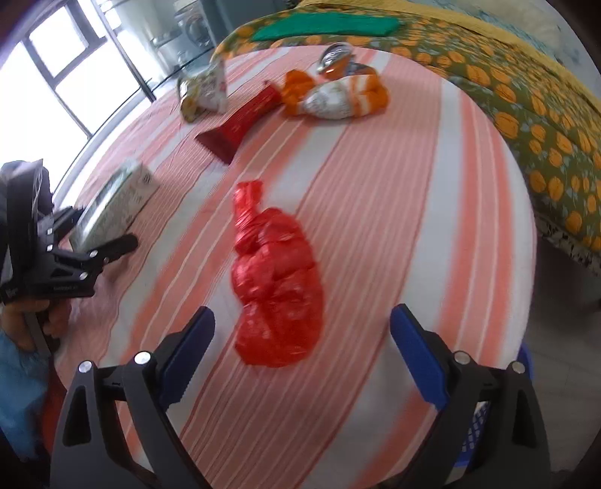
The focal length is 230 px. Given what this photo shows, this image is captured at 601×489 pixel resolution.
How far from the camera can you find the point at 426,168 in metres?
0.160

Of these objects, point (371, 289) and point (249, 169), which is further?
point (249, 169)

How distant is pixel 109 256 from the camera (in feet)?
0.488

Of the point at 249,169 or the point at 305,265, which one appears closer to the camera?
the point at 305,265

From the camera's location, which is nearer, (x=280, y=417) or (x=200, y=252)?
(x=280, y=417)

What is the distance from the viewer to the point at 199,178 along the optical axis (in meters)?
0.201

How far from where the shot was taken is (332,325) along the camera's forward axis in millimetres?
126

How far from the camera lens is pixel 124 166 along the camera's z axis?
18.4 centimetres

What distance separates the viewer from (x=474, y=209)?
137 millimetres

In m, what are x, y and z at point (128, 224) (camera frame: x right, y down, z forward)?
(-0.182, -0.025, 0.194)

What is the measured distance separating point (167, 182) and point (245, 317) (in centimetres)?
18.7

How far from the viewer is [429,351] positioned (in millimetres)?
72

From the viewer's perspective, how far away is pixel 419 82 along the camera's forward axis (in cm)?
22.1

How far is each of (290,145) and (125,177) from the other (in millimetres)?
169

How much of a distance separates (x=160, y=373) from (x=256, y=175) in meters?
0.163

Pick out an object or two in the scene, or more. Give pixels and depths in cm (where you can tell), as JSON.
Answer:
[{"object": "carton", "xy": [116, 205], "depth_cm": 17.1}, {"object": "blue basket", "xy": [477, 433]}, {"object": "orange-white wrapper", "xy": [338, 100], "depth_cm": 18.0}, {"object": "knotted red plastic bag", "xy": [275, 290], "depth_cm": 10.7}, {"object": "orange-patterned green cover", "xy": [526, 87]}]

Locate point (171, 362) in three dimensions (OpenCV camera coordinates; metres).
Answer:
(-0.048, 0.042, 0.069)

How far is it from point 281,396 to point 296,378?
0.015 m
